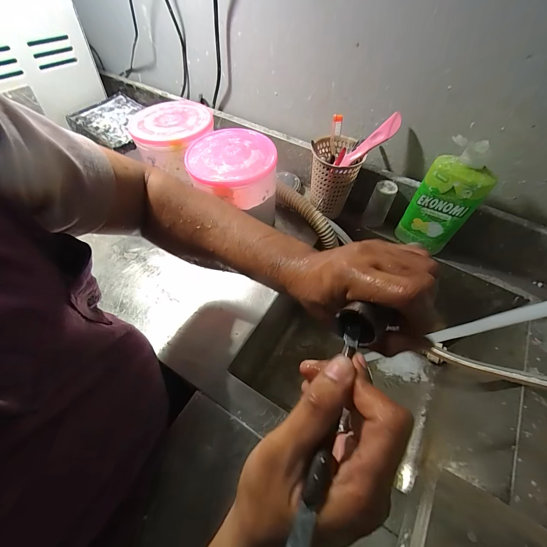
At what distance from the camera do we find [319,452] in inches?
5.71

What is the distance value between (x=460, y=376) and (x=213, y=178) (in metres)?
0.734

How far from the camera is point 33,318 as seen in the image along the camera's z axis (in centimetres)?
18.2

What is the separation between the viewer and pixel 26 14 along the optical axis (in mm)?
552

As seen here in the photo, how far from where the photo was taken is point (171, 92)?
2.400 ft

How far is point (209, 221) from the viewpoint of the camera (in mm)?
301

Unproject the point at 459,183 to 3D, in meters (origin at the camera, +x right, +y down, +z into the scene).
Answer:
(0.290, -0.142, 0.426)

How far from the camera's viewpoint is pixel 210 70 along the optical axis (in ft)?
2.119

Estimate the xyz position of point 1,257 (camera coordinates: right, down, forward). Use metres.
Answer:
(-0.174, -0.010, 0.174)

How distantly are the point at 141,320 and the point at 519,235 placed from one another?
0.684 m

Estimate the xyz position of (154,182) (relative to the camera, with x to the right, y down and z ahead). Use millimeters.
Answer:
(-135, -103, 309)

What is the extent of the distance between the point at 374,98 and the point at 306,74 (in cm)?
14.3

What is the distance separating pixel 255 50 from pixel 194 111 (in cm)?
17.3

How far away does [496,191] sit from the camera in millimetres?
484

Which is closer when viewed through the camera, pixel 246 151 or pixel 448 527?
pixel 448 527

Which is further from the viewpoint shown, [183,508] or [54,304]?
[183,508]

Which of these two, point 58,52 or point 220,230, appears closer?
point 220,230

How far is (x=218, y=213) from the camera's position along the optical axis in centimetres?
31.0

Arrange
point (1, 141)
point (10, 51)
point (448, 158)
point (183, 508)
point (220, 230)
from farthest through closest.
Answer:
point (10, 51)
point (448, 158)
point (183, 508)
point (220, 230)
point (1, 141)

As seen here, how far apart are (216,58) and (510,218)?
684 mm

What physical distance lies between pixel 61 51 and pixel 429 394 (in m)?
1.183

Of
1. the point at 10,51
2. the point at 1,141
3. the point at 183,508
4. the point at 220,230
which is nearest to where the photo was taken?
the point at 1,141

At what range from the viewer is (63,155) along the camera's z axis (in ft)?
0.762
